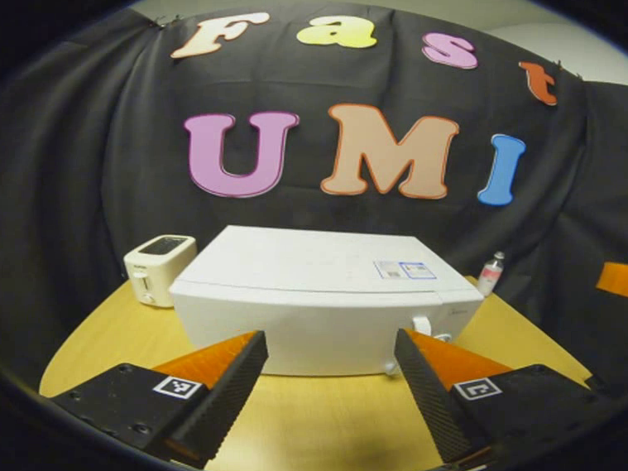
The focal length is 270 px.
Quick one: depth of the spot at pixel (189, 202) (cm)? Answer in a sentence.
The distance between the lens and the spot at pixel (189, 202) is 67.6 centimetres.
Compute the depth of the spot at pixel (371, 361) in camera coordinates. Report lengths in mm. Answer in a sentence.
Seen from the camera, the spot at pixel (371, 361) lies at a depth of 364 millimetres.
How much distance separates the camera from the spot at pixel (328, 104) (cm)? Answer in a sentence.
In this image, the depth of the spot at pixel (328, 104) is roughly 56.9 centimetres.
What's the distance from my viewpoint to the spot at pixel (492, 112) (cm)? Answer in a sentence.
The z-distance from the camera to the spot at pixel (492, 112) is 53.3 centimetres.
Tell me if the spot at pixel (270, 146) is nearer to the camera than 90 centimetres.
Yes.
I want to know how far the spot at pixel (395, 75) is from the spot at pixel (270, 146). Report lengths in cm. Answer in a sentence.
The 3D distance between the spot at pixel (395, 75) and the spot at pixel (270, 146) comes to 39.4 centimetres.
